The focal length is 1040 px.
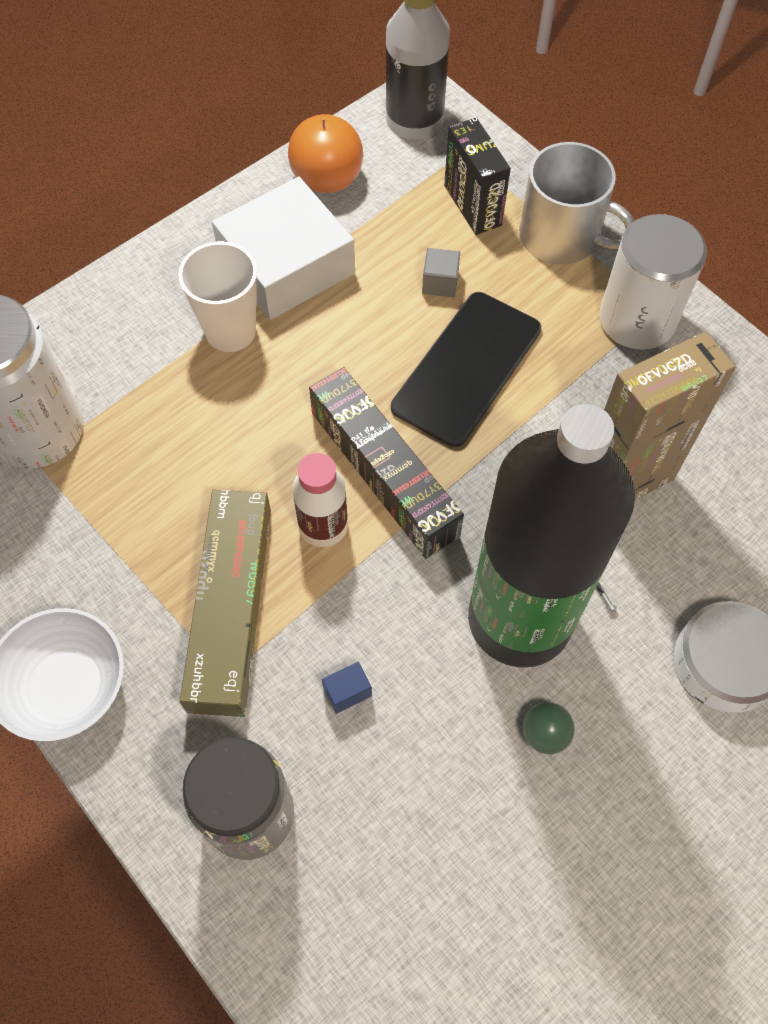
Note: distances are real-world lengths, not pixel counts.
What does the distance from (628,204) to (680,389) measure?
1.63m

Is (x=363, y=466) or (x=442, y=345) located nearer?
(x=363, y=466)

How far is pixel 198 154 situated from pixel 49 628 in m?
1.71

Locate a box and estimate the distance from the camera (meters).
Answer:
[665, 408], 0.760 meters

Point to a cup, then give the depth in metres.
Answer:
(220, 282), 0.965 metres

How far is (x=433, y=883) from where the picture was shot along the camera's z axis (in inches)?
30.47

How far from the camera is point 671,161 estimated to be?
2.29m

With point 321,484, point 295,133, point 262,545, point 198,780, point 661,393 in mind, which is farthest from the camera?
point 295,133

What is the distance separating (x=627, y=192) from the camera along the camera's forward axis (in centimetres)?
225.6

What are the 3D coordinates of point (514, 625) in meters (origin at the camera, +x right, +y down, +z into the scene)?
(0.097, 0.084, 0.767)

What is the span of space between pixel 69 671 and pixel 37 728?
0.05 m

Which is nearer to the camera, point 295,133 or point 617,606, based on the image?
point 617,606

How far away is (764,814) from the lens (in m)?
0.80

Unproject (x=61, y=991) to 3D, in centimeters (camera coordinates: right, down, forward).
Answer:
(-48.6, 72.3, 156.4)

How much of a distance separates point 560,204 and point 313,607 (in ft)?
1.43

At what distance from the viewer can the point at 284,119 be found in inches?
92.41

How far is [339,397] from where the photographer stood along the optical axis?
90.5cm

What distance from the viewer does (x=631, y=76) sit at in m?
2.41

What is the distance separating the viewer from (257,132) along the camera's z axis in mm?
2330
